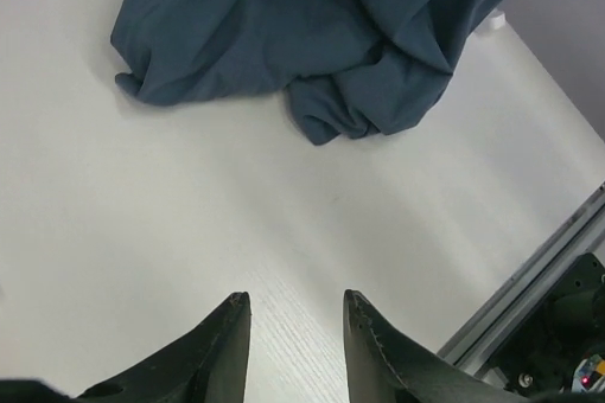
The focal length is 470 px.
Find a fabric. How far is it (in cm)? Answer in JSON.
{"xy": [361, 36], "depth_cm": 44.2}
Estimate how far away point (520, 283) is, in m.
0.49
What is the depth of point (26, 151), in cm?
37.0
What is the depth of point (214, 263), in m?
0.39
